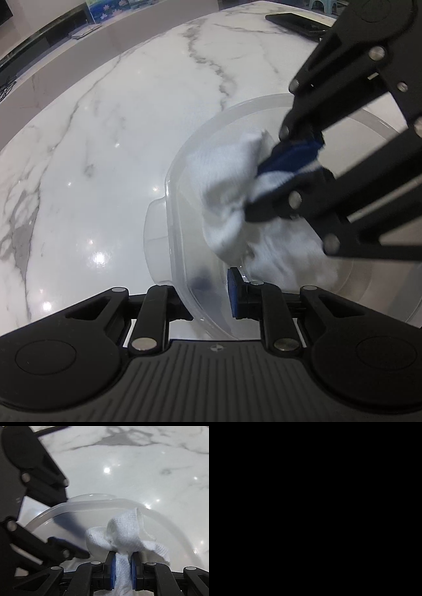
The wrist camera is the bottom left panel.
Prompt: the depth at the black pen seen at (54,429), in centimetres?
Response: 31.5 cm

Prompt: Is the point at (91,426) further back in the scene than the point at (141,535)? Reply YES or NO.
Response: YES

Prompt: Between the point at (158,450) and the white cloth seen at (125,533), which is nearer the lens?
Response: the white cloth seen at (125,533)

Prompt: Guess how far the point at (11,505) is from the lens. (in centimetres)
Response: 9.9 cm

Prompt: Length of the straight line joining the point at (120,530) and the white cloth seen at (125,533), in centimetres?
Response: 0.5 cm

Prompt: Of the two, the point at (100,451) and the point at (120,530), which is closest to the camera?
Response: the point at (120,530)

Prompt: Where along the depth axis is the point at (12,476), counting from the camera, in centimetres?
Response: 10.1 cm

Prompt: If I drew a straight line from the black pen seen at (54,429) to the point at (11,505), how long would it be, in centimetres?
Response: 26.7 cm

